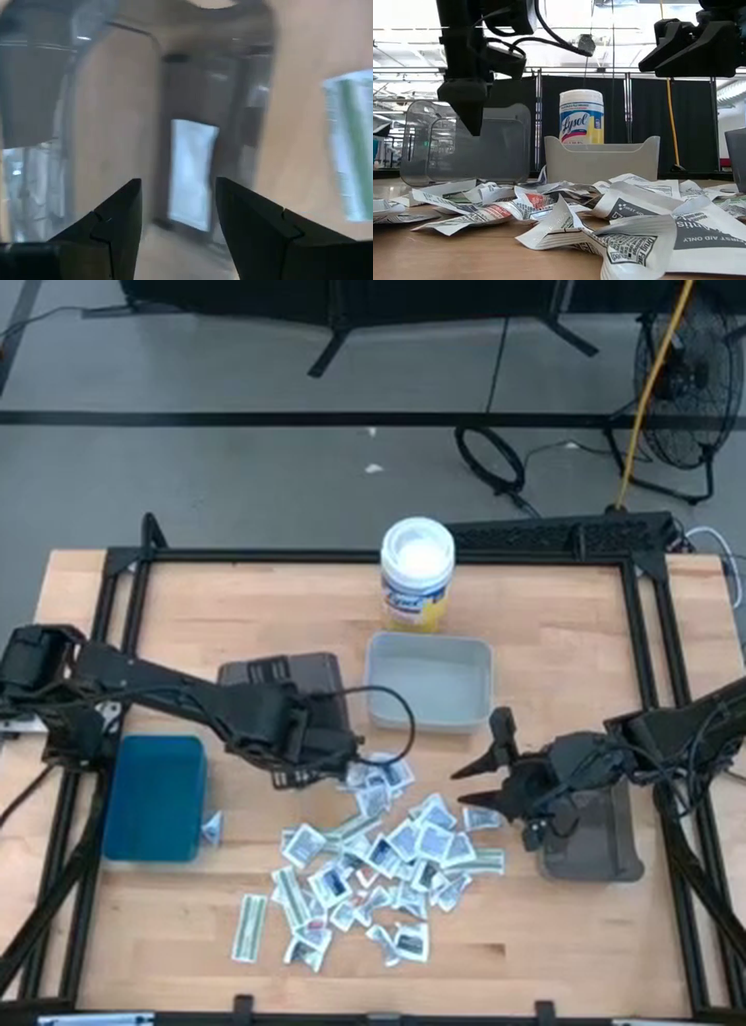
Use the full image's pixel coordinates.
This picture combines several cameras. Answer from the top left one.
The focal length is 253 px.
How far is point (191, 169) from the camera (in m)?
0.205
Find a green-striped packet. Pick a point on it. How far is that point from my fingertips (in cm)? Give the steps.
Where the fingertips would meet: at (176, 186), depth ≈ 11.0 cm
Green-striped packet: at (365, 140), depth ≈ 14.1 cm
Ahead = object depth − fingertip depth = 14.1 − 11.0 = 3.1 cm
Right of the fingertips ≈ 11.0 cm
Down from the fingertips ≈ -2.0 cm
Straight-line distance = √(ahead² + right² + down²) = √(3.1² + 11.0² + (-2.0)²) = 11.6 cm
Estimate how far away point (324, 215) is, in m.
0.161
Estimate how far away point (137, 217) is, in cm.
9.0
